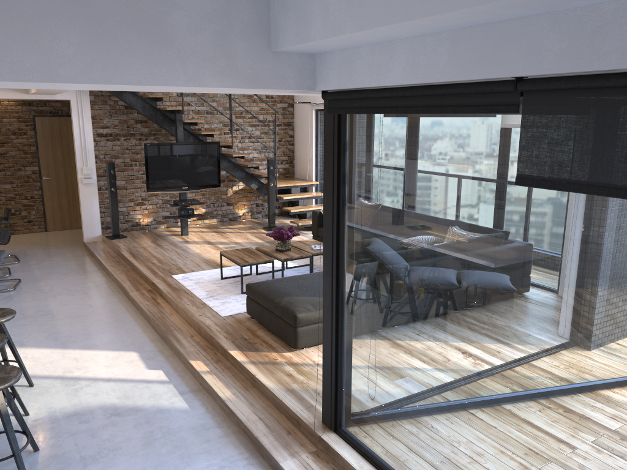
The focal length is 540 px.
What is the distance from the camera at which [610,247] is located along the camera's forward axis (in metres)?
1.77

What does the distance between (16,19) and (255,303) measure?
11.0ft

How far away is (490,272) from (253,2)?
167 cm

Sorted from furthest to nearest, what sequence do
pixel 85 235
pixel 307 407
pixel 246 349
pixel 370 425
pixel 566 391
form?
pixel 85 235 → pixel 246 349 → pixel 307 407 → pixel 370 425 → pixel 566 391

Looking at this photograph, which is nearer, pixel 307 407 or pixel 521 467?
pixel 521 467

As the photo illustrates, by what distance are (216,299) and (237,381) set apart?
5.58 ft

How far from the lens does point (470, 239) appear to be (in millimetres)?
2283

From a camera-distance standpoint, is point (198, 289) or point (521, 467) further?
point (198, 289)

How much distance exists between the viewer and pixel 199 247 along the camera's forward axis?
8121 millimetres

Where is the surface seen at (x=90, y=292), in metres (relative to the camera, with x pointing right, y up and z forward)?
(-2.74, -0.60, 6.69)

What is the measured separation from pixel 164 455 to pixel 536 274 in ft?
8.58

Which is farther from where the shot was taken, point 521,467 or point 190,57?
point 190,57

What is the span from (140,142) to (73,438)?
6.27 metres

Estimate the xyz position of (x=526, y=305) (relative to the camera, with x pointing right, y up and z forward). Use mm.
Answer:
(816, -239, 2081)

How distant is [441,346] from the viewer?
2.51m

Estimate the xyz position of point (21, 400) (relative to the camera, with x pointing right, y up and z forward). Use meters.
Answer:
(-2.09, -1.13, 3.89)

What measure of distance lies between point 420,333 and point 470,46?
133 centimetres

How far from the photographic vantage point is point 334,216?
3096 millimetres

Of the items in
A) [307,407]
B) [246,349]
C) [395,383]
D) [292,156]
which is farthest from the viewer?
[292,156]

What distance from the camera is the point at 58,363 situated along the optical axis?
477 cm

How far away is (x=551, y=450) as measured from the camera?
206 centimetres

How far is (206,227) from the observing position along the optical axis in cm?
958

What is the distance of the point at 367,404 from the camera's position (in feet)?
10.2
